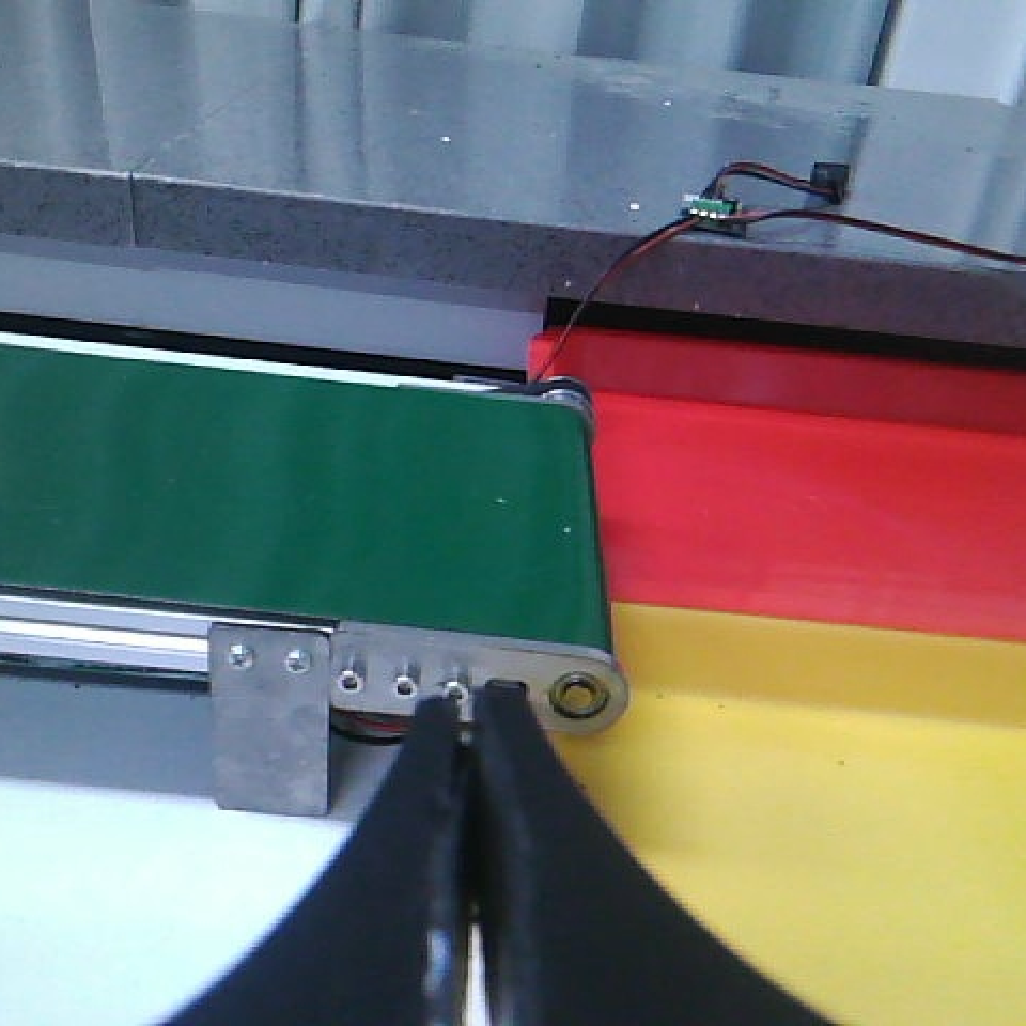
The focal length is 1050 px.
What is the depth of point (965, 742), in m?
0.366
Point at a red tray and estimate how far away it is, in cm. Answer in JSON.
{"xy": [779, 482], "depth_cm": 51.9}
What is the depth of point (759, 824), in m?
0.328
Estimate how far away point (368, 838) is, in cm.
8.3
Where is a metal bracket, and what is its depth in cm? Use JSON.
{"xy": [270, 672], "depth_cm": 29.2}
